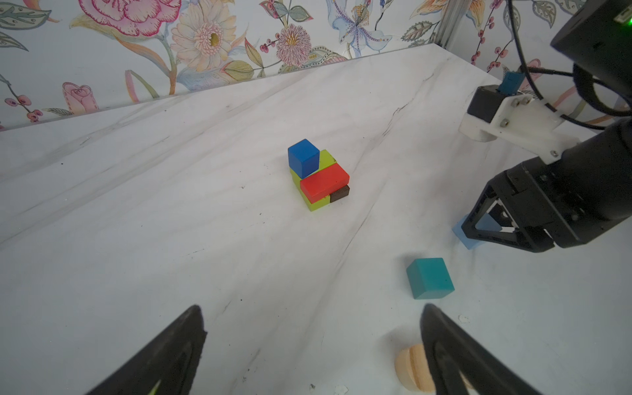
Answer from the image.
### Calling sorted(objects, key=lambda o: o.y) on pixel coordinates with y pointing down, which is last, the teal cube @ x=429, y=276 or the red block @ x=326, y=181?
The teal cube.

### If a sheet were pulled sideways across the picture so it covered the yellow-green block @ x=323, y=202 before the teal cube @ x=429, y=276, which side would it come from, right or left?
Left.

### Suppose the teal cube @ x=429, y=276 slid a tiny bit left within the picture. Would its on-screen distance from the blue block @ x=303, y=154 grow?
No.

